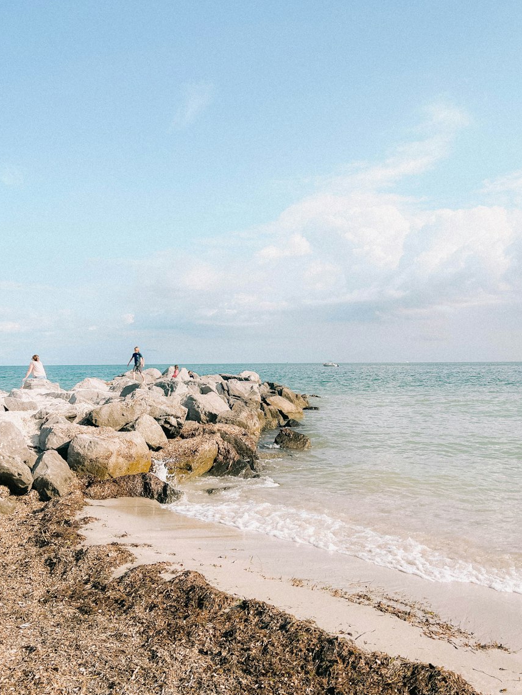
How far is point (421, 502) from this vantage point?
9.21 meters

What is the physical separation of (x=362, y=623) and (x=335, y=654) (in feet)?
2.97

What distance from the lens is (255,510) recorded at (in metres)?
8.49

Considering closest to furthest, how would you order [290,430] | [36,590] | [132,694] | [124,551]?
[132,694]
[36,590]
[124,551]
[290,430]

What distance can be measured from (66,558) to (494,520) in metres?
6.85

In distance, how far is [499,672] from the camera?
393 cm

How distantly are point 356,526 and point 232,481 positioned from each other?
3.65 meters

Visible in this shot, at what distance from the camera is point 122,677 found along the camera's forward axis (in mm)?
3394

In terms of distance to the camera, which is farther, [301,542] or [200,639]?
[301,542]

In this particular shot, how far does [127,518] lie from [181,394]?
11.1 metres

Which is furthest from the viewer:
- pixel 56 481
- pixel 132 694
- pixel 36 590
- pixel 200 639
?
pixel 56 481

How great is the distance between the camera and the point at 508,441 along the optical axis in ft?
51.0

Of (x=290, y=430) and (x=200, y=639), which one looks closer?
(x=200, y=639)

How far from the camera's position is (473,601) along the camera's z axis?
533cm

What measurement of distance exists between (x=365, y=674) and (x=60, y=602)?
2.92m

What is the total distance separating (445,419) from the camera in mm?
21388

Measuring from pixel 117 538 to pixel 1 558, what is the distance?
153 cm

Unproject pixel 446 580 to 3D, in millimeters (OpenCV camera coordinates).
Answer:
(2269, 2880, 5873)

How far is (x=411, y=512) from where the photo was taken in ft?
28.2

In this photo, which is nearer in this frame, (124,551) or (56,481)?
(124,551)

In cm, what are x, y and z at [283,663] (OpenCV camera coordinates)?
(17, 249, 372)

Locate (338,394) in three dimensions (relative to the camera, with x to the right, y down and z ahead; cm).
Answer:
(623, 381, 3804)

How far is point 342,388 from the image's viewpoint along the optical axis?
4386cm
